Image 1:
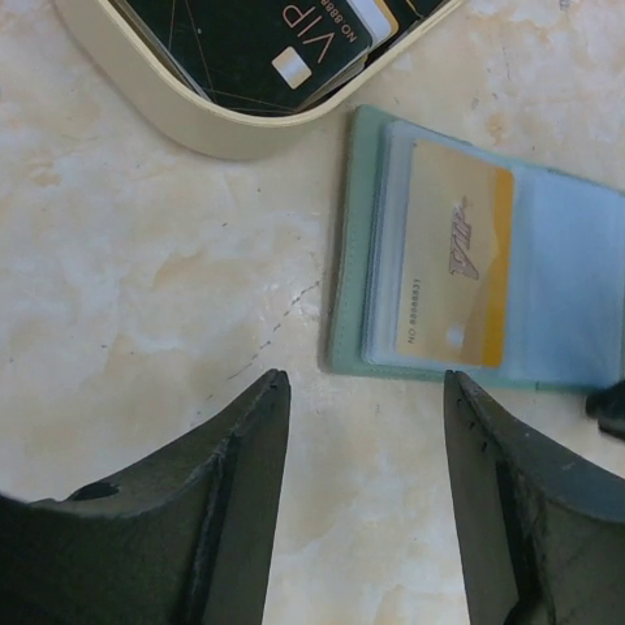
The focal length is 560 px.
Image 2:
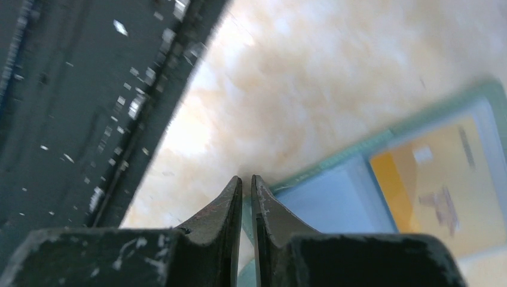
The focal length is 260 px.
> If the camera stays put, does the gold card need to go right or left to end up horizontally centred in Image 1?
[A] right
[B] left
[B] left
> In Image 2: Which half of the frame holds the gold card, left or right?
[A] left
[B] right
[B] right
